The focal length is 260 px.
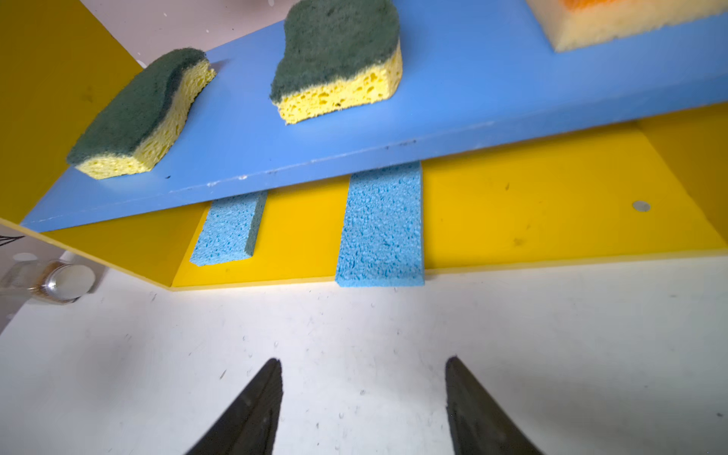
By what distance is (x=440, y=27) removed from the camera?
0.15 m

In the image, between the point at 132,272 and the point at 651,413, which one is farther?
the point at 132,272

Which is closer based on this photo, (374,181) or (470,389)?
(470,389)

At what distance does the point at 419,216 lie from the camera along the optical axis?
0.749 ft

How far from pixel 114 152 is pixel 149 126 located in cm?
2.5

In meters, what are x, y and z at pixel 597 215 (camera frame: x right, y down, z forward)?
(0.182, -0.006, 0.198)

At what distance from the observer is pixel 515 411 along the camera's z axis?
166mm

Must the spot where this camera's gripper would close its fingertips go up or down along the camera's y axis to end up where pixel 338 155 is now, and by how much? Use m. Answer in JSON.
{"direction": "up", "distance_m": 0.081}

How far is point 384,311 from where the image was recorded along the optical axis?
22.4cm

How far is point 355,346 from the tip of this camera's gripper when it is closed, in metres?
0.13

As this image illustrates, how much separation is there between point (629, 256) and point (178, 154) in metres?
0.32

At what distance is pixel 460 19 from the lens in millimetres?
146

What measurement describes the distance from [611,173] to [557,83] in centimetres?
16.7

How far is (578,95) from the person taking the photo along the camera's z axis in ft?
0.32

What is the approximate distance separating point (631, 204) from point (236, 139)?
0.946ft

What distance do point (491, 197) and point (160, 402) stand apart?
361 millimetres

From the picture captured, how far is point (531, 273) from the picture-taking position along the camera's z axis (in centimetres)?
20.3

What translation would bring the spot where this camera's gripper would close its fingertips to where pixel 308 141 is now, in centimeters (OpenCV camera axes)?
(-2.8, -9.1, 4.0)

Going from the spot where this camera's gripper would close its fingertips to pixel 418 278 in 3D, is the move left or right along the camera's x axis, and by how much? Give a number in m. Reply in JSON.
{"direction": "right", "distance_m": 0.044}

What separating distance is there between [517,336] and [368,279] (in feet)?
0.38

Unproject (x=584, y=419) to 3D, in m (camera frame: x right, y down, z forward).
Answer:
(0.133, 0.111, 0.154)

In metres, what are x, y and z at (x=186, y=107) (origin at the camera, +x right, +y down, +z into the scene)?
(-0.140, -0.086, 0.202)

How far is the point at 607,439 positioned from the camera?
147 millimetres

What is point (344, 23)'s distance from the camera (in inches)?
5.47

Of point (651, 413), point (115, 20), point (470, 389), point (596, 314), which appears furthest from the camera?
point (115, 20)

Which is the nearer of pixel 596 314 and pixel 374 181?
pixel 596 314

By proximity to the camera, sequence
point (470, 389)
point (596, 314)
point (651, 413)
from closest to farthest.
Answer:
point (470, 389) → point (651, 413) → point (596, 314)
